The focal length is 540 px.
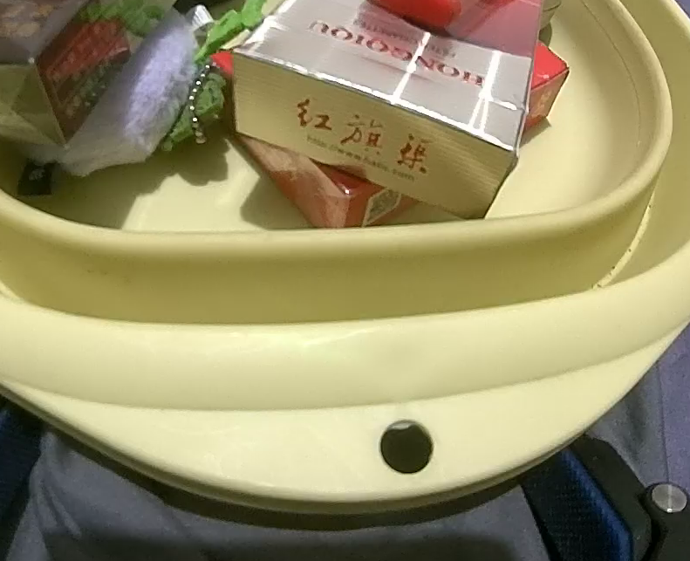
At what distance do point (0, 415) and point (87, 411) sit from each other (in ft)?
0.112

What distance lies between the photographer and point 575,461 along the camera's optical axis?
8.2 centimetres

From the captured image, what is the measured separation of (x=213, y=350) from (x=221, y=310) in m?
0.021

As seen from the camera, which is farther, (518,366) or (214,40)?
(214,40)

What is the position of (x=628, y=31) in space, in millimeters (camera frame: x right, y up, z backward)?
(90, 71, -133)

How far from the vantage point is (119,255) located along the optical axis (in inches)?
2.75

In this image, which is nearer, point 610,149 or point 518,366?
point 518,366

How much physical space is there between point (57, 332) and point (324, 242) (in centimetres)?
3.7

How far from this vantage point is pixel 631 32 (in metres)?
0.132

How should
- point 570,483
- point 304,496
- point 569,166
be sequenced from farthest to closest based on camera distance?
point 569,166, point 570,483, point 304,496

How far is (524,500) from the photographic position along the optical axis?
0.091 m

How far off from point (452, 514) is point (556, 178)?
0.276ft

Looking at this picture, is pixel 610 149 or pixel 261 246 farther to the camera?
pixel 610 149

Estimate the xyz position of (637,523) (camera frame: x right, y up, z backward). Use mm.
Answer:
(45, -37, -66)

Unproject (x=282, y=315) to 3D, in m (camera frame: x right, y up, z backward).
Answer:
(-0.009, -0.005, -0.080)

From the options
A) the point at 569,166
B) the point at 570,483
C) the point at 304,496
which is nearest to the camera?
the point at 304,496

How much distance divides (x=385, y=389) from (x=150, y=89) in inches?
2.87

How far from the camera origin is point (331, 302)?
0.262ft

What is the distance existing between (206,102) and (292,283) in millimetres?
54

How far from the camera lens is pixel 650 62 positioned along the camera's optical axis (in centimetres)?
12.5

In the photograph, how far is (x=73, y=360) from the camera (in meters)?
0.056

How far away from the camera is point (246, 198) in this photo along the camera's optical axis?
4.51 inches

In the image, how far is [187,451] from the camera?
0.183ft
